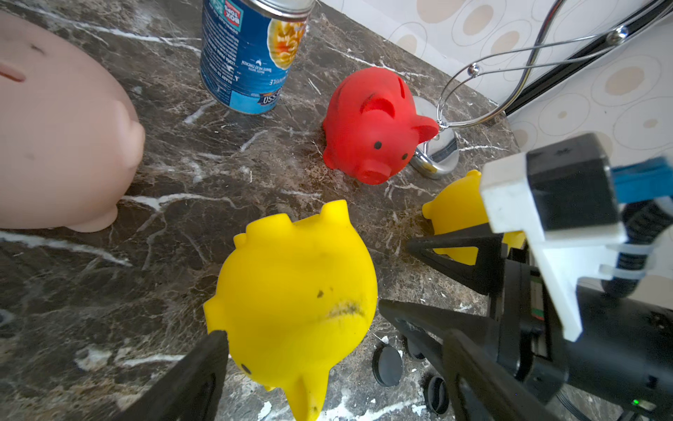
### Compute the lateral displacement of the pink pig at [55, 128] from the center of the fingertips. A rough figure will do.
left 12 cm

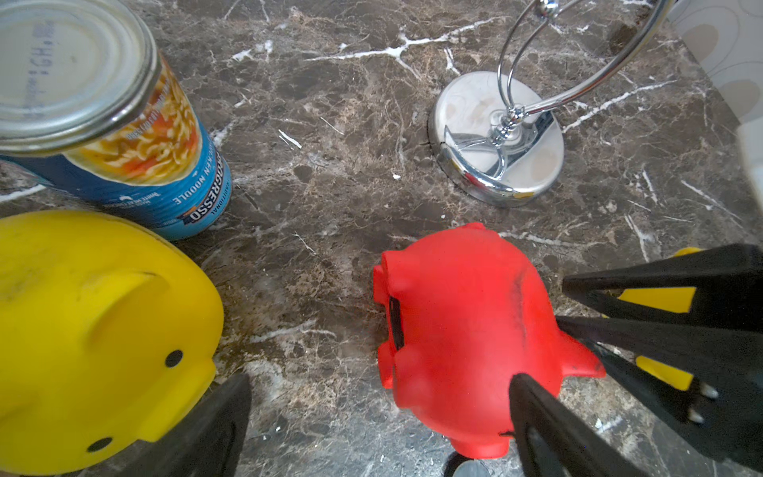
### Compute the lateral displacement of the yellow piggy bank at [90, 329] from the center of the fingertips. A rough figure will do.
left 10 cm

